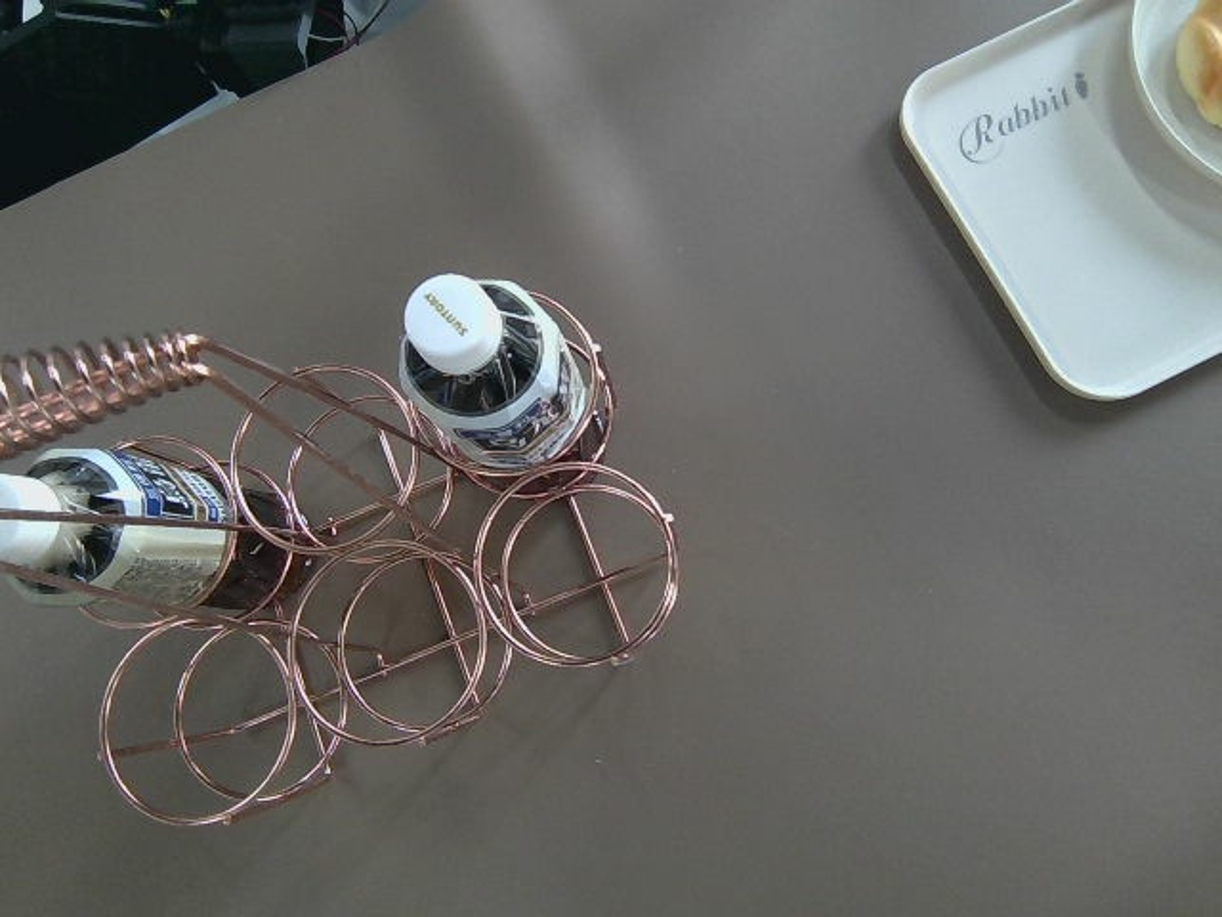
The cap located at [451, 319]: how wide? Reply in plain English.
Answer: Probably around 29 mm.
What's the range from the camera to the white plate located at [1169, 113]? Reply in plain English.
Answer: The white plate located at [1169, 113] sits about 503 mm away.
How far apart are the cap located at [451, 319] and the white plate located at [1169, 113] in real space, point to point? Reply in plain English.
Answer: Roughly 452 mm in a straight line.
